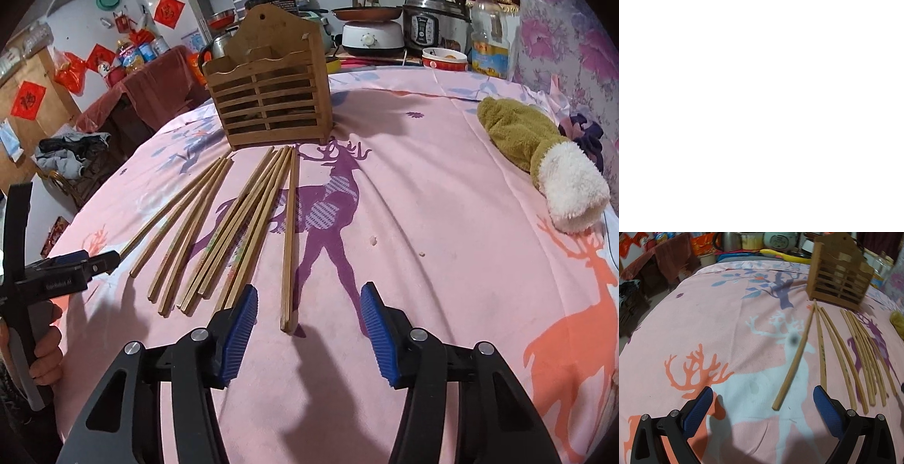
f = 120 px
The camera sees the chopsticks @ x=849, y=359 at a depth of 150 mm.
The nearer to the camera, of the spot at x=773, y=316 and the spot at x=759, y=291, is the spot at x=773, y=316.
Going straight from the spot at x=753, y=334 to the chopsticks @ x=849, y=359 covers 148 mm.
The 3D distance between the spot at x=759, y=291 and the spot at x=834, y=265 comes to 174 mm.
